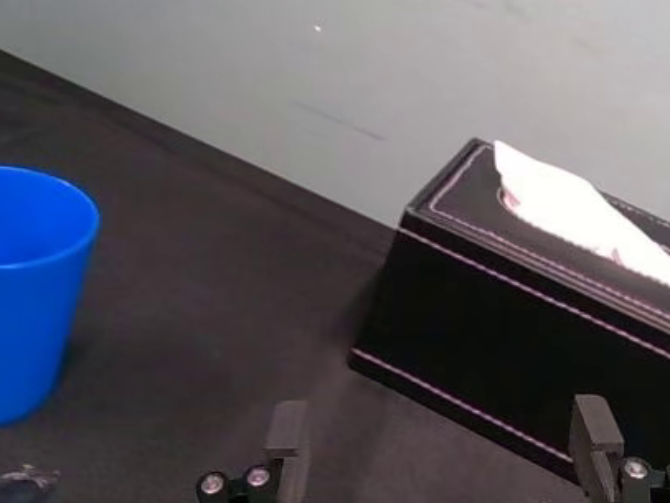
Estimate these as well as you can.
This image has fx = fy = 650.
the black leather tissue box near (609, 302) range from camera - 10 inches
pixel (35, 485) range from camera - 9 inches
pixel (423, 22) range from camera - 25 inches
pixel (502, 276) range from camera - 11 inches
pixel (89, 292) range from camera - 13 inches
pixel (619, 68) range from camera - 23 inches
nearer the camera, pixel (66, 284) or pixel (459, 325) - Pixel (66, 284)
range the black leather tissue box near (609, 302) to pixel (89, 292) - 10 inches
